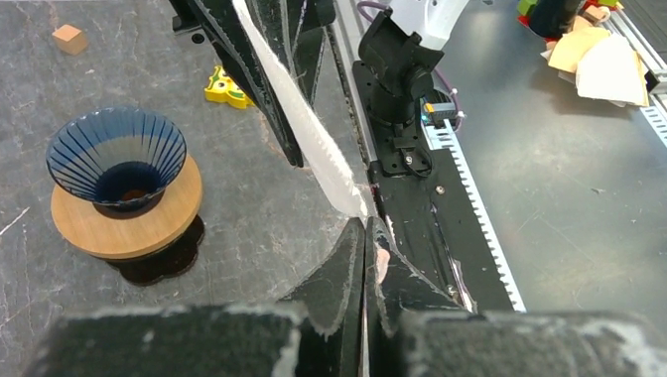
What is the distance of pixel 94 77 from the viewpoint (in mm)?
575

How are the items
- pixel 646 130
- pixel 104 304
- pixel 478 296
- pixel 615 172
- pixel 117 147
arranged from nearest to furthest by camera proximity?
pixel 117 147
pixel 104 304
pixel 478 296
pixel 615 172
pixel 646 130

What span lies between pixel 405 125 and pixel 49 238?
420 mm

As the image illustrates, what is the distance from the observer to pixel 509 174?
0.56 meters

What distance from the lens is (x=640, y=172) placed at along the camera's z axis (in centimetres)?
57.9

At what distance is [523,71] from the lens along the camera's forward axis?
66.2cm

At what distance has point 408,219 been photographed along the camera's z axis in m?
0.51

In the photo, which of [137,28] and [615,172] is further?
[137,28]

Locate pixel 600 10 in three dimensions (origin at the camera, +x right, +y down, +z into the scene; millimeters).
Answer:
(483, -322, 721)

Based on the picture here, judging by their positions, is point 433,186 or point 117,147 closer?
point 117,147

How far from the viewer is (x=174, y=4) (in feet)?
0.65

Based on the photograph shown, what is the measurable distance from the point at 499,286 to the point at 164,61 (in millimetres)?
522

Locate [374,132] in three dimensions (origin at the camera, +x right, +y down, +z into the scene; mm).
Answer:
(55, -74, 561)

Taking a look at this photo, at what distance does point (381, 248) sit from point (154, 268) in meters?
0.40

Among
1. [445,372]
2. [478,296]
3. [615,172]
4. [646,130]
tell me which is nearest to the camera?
[445,372]

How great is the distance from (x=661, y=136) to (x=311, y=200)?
55.5 centimetres

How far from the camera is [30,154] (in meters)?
0.51

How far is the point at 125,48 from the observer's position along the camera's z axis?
1.996 ft

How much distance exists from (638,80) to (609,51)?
64mm

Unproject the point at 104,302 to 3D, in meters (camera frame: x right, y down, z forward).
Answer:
(-0.218, 0.109, 0.435)

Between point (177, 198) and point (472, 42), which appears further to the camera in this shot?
point (472, 42)

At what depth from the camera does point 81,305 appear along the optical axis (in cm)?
43.2

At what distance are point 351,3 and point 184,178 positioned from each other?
1.527 feet
